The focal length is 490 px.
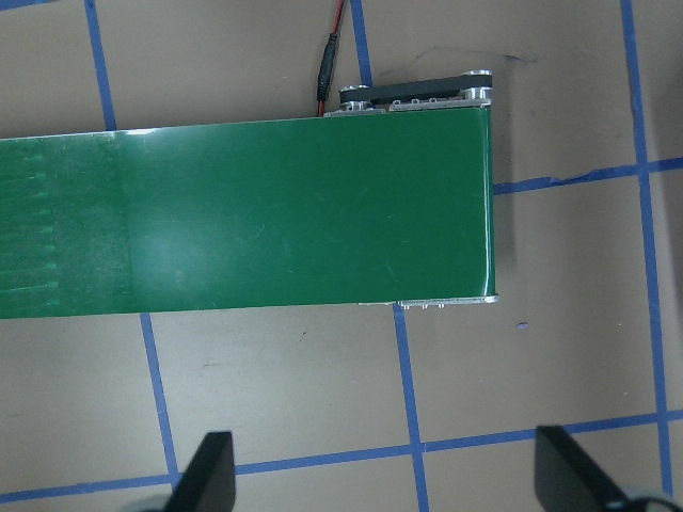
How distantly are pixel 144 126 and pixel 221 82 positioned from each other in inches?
3.32

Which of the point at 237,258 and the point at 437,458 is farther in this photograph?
the point at 437,458

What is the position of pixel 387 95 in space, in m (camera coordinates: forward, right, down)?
(0.401, 0.032, -0.128)

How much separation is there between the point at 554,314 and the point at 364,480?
0.821ft

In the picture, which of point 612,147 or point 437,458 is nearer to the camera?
point 612,147

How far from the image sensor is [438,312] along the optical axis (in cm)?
47.6

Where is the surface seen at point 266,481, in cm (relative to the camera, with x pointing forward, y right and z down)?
(50.0, -8.3, 23.2)

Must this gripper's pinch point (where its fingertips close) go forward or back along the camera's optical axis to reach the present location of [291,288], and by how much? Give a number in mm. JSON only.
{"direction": "forward", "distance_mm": 253}

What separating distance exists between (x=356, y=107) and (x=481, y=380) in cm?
28.4

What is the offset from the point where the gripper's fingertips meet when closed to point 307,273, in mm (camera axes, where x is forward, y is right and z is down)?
(251, -44, -43)

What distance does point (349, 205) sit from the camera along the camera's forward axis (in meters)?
0.403

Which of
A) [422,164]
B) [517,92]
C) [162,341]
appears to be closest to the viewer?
[422,164]

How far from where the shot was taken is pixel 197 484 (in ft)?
0.376

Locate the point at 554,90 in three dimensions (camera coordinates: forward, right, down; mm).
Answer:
(451, 189, -149)

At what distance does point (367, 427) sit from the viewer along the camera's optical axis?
49.1cm

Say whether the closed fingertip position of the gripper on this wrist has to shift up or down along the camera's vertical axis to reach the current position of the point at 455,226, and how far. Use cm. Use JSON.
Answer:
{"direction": "up", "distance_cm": 8.1}

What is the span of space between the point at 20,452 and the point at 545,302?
0.551 m

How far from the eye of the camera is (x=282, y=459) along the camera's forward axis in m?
0.497

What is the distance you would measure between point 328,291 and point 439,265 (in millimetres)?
94

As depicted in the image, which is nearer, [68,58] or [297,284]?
[297,284]

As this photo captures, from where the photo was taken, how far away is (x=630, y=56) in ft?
1.463

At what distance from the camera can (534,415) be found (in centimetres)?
48.4

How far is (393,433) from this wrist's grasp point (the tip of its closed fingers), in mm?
354

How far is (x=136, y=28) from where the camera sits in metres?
0.457

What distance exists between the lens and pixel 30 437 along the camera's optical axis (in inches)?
19.77

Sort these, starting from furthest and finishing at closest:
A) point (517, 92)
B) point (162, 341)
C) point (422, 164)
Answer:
1. point (162, 341)
2. point (517, 92)
3. point (422, 164)

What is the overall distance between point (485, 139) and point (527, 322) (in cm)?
18.9
